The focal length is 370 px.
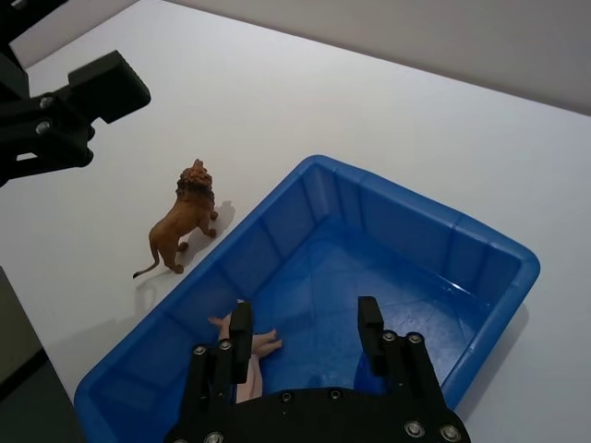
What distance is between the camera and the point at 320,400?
0.379ft

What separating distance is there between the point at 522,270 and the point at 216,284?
0.200 metres

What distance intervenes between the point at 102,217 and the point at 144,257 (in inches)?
3.75

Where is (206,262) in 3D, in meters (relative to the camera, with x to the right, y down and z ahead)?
(-0.063, 0.029, 0.263)

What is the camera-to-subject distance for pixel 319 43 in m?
0.520

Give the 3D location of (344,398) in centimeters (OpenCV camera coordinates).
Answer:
(1.7, 5.7, 11.7)

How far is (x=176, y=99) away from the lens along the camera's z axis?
0.528 meters

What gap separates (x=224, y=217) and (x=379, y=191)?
0.588ft

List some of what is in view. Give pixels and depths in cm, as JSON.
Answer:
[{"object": "brown doll", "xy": [180, 222], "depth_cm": 33.0}, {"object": "desk", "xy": [278, 92], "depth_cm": 48.0}]

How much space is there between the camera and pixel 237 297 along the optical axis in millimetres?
296

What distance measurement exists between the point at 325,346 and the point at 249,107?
1.074ft

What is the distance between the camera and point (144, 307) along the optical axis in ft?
1.107

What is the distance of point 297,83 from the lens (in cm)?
48.0

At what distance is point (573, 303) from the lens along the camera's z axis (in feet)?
0.842

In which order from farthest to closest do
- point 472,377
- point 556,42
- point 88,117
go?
point 556,42, point 472,377, point 88,117

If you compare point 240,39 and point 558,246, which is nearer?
point 558,246

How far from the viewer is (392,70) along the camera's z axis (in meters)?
0.447
